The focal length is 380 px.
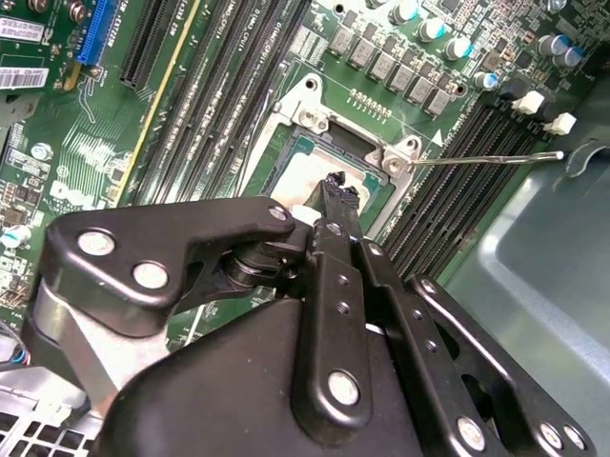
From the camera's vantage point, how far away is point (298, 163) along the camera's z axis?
172 mm

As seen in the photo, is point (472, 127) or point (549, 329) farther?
point (472, 127)

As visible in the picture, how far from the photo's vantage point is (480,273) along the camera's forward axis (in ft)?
0.638

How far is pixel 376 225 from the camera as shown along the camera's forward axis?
0.637ft

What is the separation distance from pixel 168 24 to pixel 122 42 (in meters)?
0.021

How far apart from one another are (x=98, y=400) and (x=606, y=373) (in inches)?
5.94

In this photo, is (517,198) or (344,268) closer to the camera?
(344,268)

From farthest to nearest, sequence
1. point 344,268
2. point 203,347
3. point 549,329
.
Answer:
point 549,329, point 344,268, point 203,347

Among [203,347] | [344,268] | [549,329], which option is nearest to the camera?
[203,347]

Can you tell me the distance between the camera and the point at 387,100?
172 mm

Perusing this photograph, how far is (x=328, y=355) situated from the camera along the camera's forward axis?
6.8 centimetres

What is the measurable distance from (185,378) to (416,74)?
0.157 m

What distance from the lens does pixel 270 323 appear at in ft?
0.259

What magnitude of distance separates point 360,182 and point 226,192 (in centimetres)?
6.4

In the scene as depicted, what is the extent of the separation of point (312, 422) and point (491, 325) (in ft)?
0.473

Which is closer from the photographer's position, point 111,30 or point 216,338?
point 216,338

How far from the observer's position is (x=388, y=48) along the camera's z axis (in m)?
0.163

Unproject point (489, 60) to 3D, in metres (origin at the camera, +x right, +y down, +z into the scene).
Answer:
(0.084, -0.075, 0.168)

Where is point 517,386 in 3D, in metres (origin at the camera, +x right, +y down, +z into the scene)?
(0.053, 0.039, 0.092)

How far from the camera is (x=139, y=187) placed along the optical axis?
6.89 inches

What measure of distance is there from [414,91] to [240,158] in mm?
83

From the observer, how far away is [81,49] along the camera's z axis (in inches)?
5.70

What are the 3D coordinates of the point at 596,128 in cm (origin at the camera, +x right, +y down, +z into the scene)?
(13.3, -4.5, 17.0)
